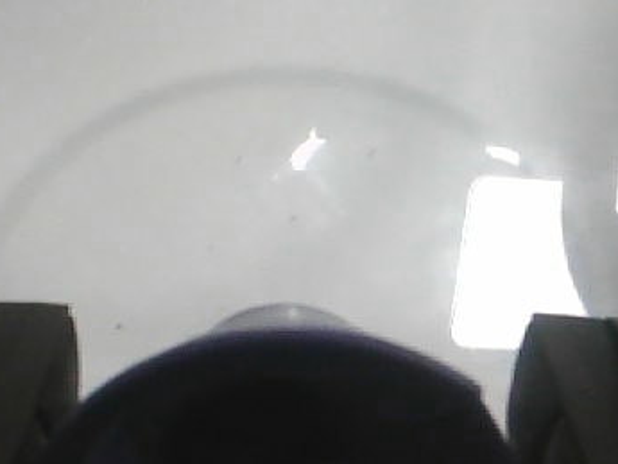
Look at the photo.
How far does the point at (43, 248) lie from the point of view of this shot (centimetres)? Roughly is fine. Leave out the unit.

22

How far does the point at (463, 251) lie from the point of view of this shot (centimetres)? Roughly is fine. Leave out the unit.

23

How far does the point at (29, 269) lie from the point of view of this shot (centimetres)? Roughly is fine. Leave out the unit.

22

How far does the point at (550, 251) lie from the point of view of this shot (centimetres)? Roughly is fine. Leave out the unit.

23

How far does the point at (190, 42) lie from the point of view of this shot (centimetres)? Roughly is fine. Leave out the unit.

20

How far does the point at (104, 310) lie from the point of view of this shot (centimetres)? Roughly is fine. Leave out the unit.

22

